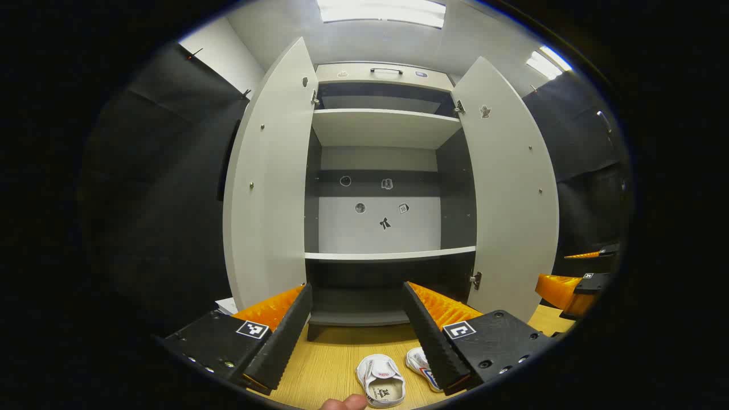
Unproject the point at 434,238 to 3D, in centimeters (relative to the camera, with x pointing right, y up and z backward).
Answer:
(32.7, -16.5, -77.2)

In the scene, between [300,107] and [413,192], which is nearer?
[300,107]

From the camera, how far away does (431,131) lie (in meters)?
0.649

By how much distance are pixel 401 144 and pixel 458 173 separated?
31.3 cm

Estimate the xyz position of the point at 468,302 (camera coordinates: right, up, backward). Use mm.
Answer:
(338, -346, -436)

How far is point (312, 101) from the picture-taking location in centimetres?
53.5

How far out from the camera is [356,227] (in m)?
0.764

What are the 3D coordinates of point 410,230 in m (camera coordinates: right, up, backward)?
(0.210, -0.116, -0.771)

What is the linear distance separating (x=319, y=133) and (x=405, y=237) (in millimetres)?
625

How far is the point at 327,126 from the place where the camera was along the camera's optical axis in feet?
2.074

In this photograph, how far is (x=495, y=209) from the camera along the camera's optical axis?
0.405m

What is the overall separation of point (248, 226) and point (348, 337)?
538mm

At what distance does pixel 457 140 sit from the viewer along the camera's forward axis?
60.3cm

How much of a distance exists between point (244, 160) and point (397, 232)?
671 mm

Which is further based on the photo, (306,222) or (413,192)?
(413,192)

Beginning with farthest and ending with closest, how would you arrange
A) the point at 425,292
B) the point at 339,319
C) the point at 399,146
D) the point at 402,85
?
the point at 399,146 > the point at 402,85 > the point at 339,319 > the point at 425,292

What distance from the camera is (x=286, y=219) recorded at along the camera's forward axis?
0.379 metres

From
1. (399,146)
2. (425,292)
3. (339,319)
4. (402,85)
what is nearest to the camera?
(425,292)

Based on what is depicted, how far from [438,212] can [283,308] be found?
0.791 m

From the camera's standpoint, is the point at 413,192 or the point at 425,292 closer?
the point at 425,292

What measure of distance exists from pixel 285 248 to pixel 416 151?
73.1cm

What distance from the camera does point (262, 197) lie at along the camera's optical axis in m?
0.272

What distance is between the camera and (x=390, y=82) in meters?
0.605
